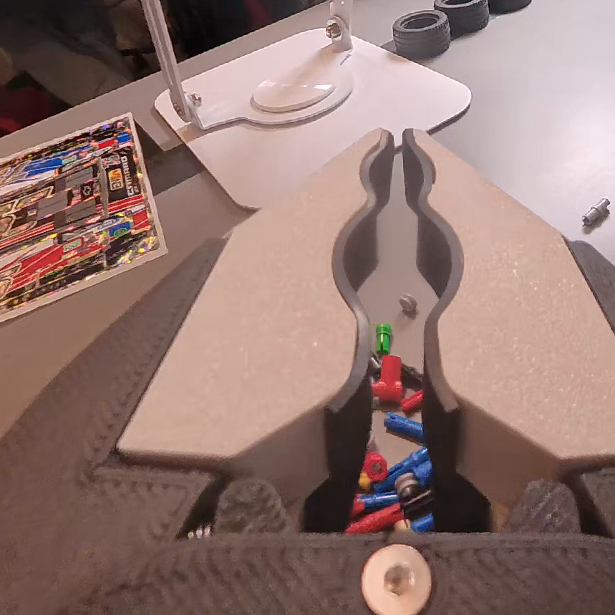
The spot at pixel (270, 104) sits 38.5 centimetres from the camera.
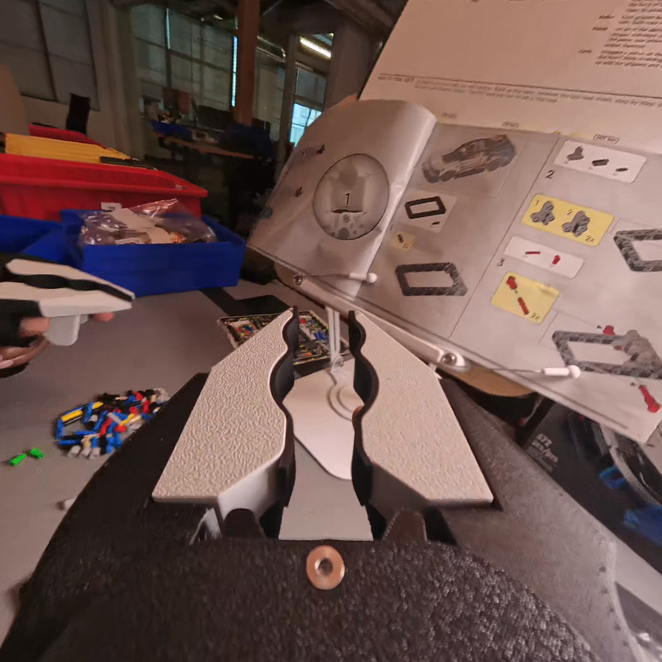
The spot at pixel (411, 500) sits 6.4 centimetres from the camera.
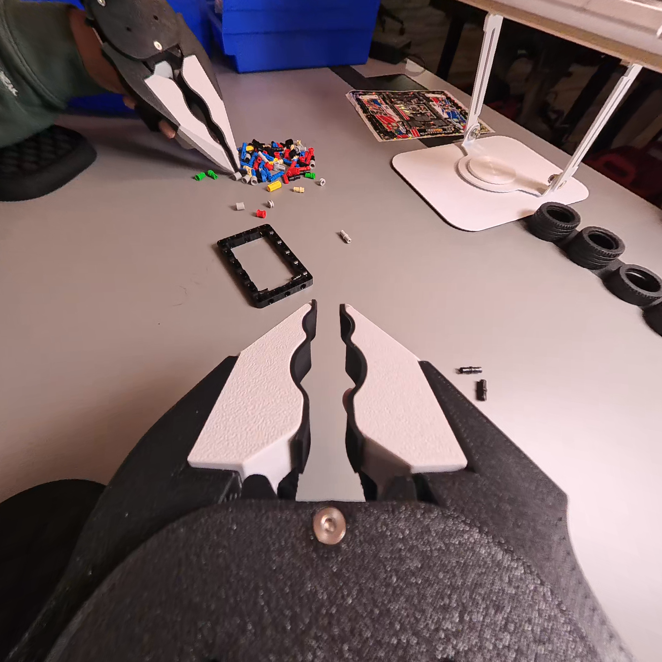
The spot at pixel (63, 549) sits 13.4 centimetres from the camera.
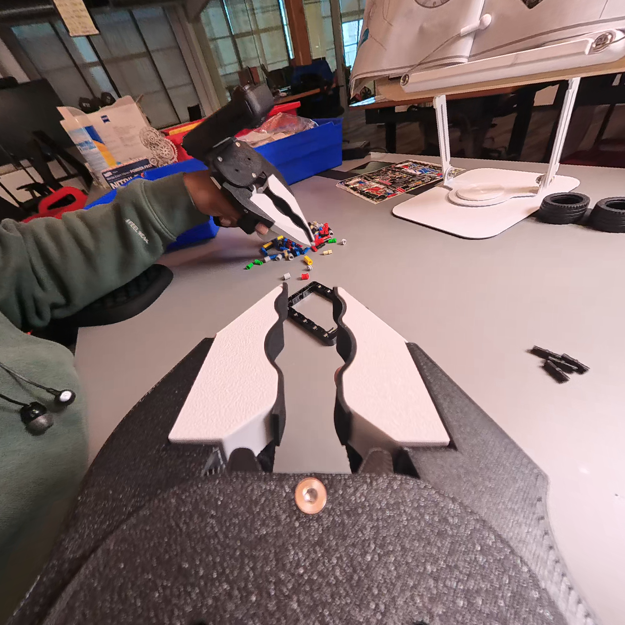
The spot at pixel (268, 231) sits 36.1 centimetres from the camera.
